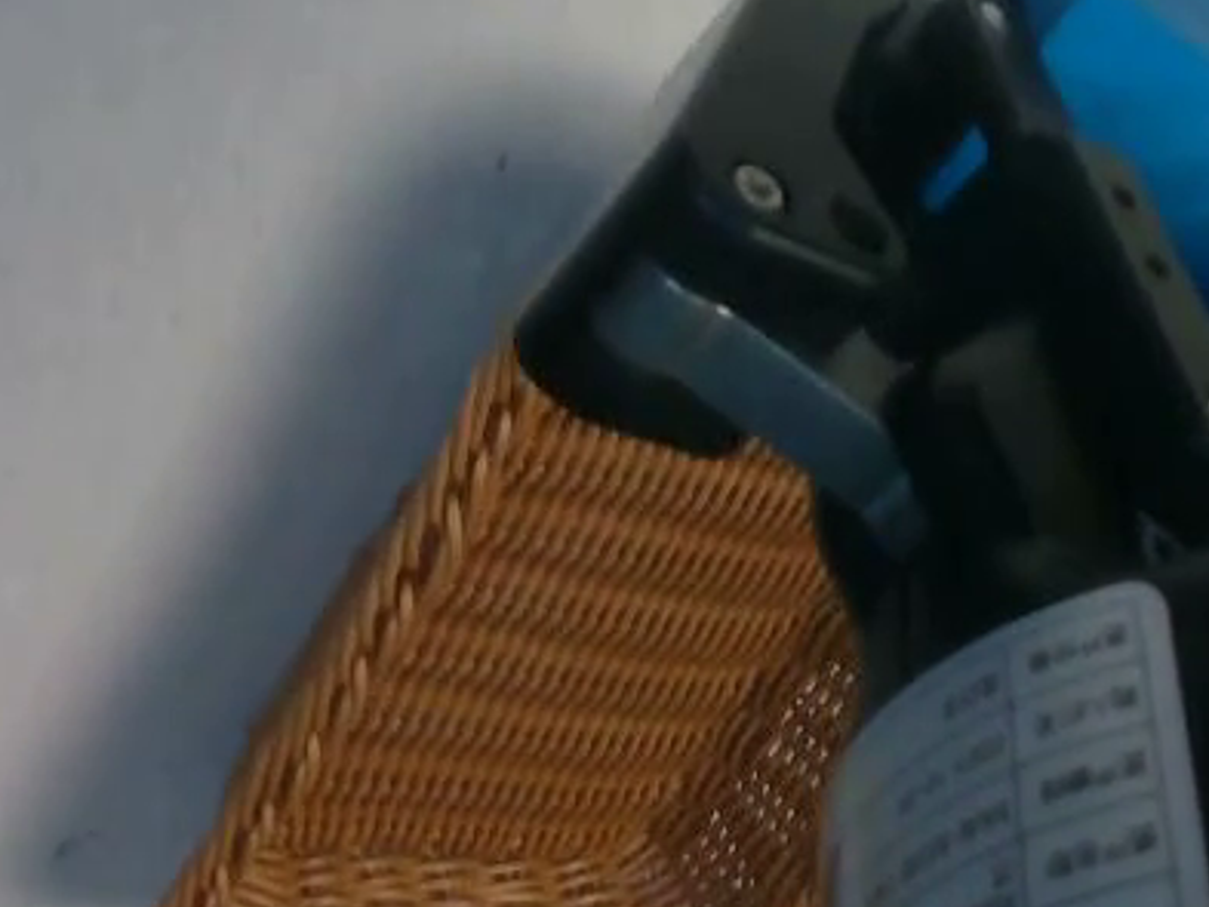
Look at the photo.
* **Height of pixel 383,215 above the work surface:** 0.0 in
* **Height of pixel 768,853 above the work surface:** 1.7 in
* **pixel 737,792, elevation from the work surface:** 1.0 in
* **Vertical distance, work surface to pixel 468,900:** 0.9 in
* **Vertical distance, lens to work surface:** 13.9 in
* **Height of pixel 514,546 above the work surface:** 0.6 in
